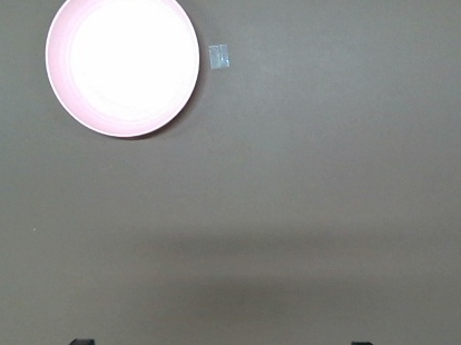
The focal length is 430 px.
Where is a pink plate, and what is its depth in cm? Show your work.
Position in the image: (120, 46)
Opposite edges: (46, 57), (198, 57)
Apparent size = 198 - 46 = 152 px
Real size ≈ 19.6 cm
Distance from the camera = focal length × real size / apparent size = 430 × 19.6 / 152 = 55.4 cm
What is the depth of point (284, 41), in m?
0.56
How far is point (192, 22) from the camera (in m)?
0.56
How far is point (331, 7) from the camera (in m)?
0.55
